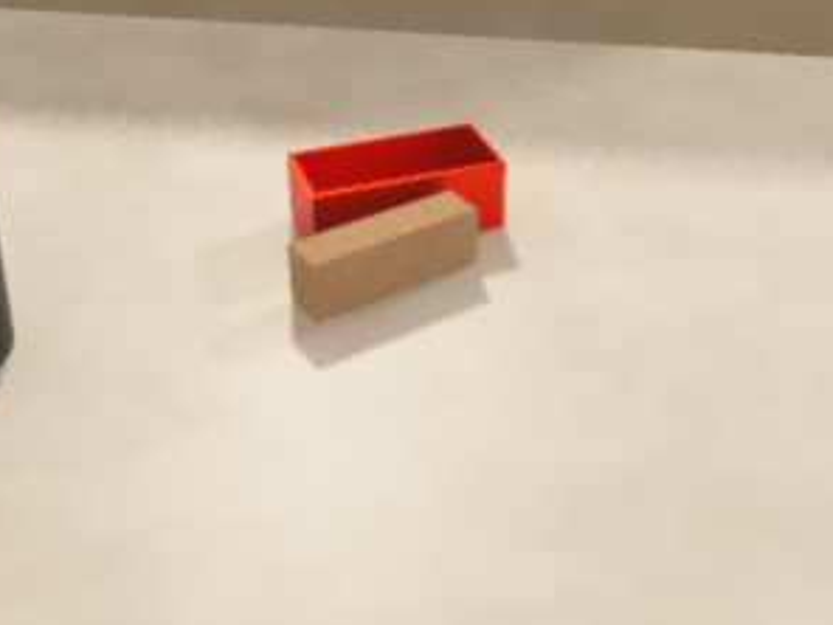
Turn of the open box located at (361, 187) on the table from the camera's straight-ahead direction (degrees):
71°
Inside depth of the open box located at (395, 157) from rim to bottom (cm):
3.5 centimeters
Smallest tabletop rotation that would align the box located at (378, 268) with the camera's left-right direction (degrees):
33°
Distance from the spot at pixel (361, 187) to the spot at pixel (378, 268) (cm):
4.7 centimeters
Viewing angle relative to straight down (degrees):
55°
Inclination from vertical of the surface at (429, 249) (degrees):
0°
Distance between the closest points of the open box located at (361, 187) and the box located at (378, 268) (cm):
0.5 centimeters
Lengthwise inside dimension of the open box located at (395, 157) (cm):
9.5 centimeters
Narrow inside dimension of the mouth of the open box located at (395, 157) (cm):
4.4 centimeters
